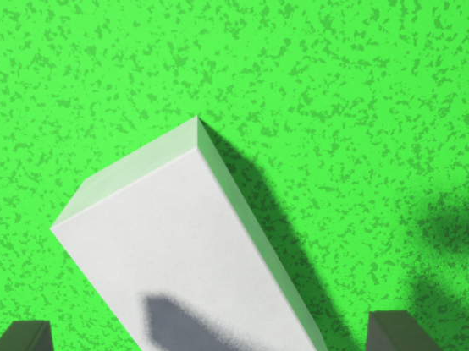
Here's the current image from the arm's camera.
what in-plane offset gets the end effector aligned with the spot at (x=68, y=153) in the wrist cam view
Give it in metres.
Answer: 0.067 to the left and 0.032 up
What is the full left/right, up/down, forward/back move of the jaws toward the spot at (x=218, y=29)? Give it in metres.
Answer: 0.005 to the right, 0.088 up and 0.108 forward
Is the spot at (x=51, y=243) right of the gripper or left of it?
Answer: left
